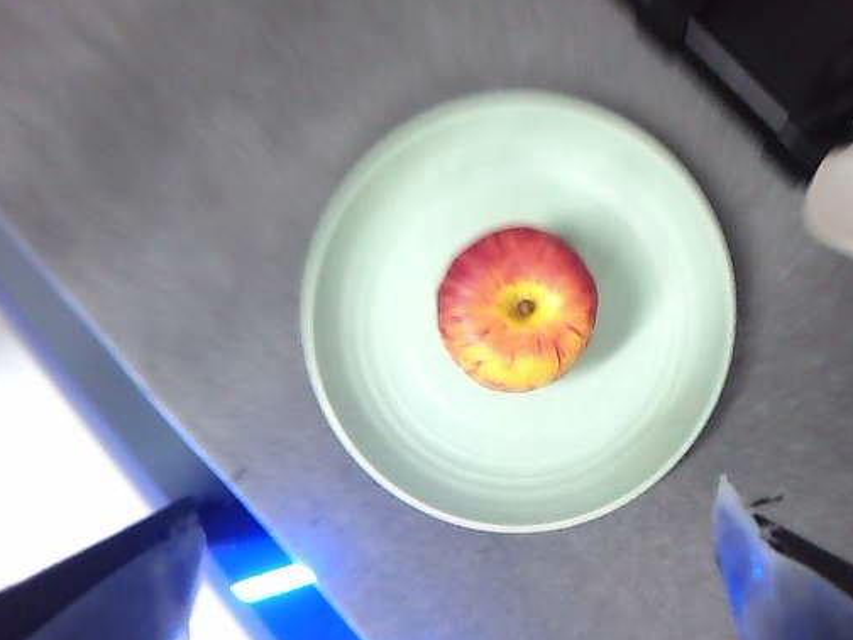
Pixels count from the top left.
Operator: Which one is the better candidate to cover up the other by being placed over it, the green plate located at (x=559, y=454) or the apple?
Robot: the green plate
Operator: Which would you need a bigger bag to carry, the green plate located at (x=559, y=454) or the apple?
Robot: the green plate
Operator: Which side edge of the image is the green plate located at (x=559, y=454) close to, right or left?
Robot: right
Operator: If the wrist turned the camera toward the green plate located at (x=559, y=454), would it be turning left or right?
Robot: right
